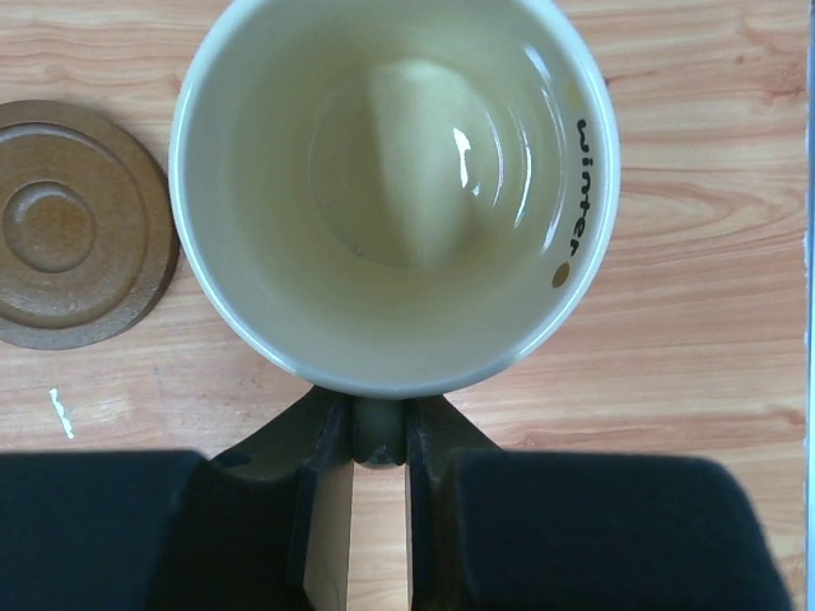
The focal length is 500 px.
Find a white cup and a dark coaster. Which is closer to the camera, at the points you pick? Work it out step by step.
White cup: at (395, 168), depth ≈ 14.0 cm
Dark coaster: at (89, 241), depth ≈ 22.1 cm
Compare the depths: 14.0 < 22.1
Answer: white cup
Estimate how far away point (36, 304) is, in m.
0.221
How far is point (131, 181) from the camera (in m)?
0.218
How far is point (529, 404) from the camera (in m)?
0.248
